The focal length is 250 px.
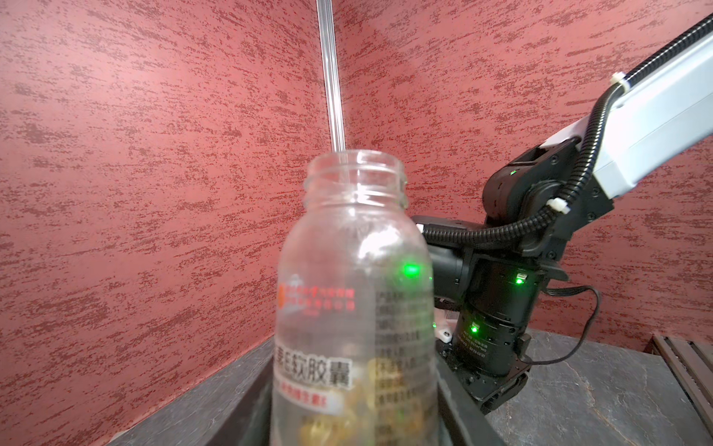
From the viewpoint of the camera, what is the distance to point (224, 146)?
1.782 ft

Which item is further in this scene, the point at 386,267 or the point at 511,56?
the point at 511,56

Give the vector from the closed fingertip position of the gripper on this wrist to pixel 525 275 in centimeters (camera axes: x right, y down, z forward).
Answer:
(14.3, -0.9, 11.4)

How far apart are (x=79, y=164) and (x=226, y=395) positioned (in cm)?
42.1

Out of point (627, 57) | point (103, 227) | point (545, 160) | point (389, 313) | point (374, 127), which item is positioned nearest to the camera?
point (389, 313)

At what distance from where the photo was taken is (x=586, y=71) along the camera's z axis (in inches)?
19.15

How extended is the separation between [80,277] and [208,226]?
193 mm

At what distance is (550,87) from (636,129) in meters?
0.447

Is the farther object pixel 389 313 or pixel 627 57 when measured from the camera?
pixel 627 57

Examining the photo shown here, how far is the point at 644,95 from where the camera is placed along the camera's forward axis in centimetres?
18.4

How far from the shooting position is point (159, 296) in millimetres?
455

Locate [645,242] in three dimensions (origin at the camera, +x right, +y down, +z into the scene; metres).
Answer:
(0.557, 0.037, 0.477)

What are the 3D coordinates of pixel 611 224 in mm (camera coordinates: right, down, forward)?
(516, 5, 500)

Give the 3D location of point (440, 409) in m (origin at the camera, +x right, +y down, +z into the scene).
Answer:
(0.026, 0.051, 0.073)

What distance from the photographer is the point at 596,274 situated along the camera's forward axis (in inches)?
20.74

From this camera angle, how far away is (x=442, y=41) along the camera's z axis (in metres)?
0.623

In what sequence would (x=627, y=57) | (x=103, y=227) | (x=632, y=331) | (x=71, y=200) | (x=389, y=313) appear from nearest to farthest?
(x=389, y=313) → (x=71, y=200) → (x=103, y=227) → (x=627, y=57) → (x=632, y=331)

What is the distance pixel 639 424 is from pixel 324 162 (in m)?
0.541

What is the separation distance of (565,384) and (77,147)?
82.5cm

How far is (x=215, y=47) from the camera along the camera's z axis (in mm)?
524

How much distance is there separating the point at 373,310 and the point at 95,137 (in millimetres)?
532

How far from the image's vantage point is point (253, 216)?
60.2cm

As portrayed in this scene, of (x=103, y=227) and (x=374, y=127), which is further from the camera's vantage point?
(x=374, y=127)

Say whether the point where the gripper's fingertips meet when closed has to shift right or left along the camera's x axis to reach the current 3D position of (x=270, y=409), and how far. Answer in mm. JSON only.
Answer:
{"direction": "left", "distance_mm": 25}

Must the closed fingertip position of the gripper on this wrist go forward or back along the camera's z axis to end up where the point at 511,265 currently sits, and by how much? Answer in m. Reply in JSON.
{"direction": "forward", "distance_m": 0.117}

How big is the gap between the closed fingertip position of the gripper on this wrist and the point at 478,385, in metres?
0.197

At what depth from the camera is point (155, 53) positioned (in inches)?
17.35
